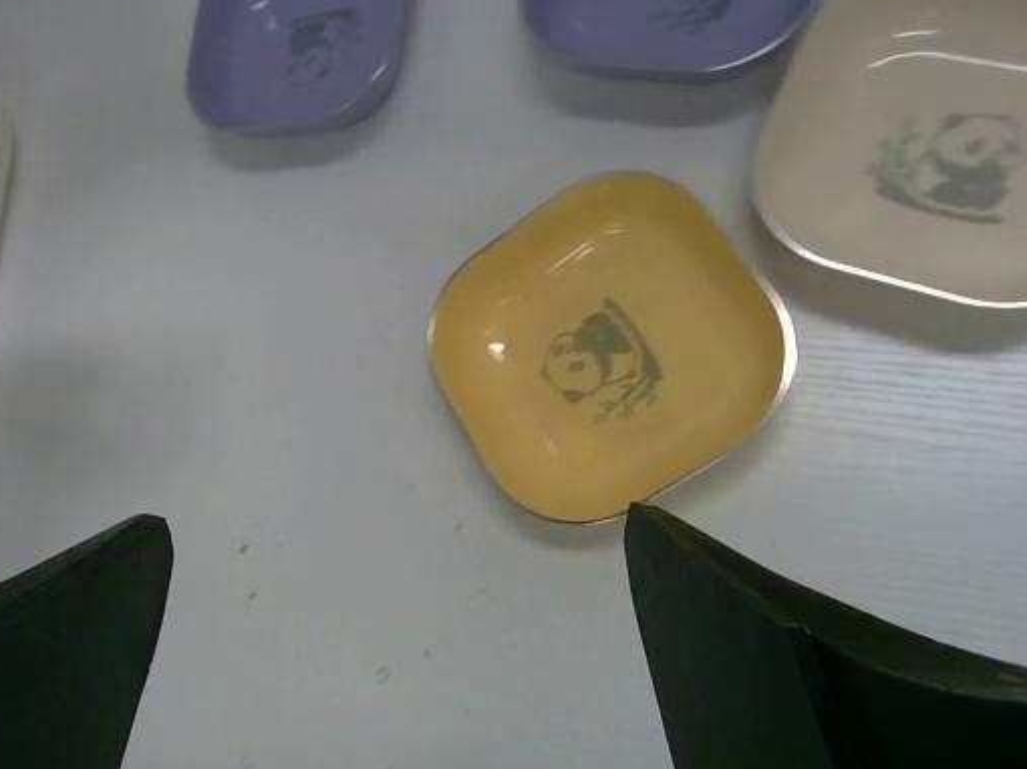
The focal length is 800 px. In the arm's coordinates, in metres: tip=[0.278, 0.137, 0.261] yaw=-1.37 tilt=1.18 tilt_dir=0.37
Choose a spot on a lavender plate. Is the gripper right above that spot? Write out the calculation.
Lavender plate: pixel (673, 7)
Going straight down, the gripper lands at: (624, 592)
Gap right in the picture ≈ 0.051 m
Gap up in the picture ≈ 0.288 m
Picture right, in the arm's axes = (cos(yaw), sin(yaw)) = (cos(-1.37), sin(-1.37)) = (0.199, -0.980)
Picture up, in the arm's axes = (-sin(yaw), cos(yaw)) = (0.980, 0.199)
Move = gap right × picture right + gap up × picture up = 0.051 × (0.199, -0.980) + 0.288 × (0.980, 0.199) = (0.292, 0.007) m
Goal = tip + move = (0.278, 0.137) + (0.292, 0.007) = (0.570, 0.144) m
Length of the move = √(0.292² + 0.007²) = 0.292 m
Lined up (within 0.02 m)? 0.292 ≥ 0.02, so no
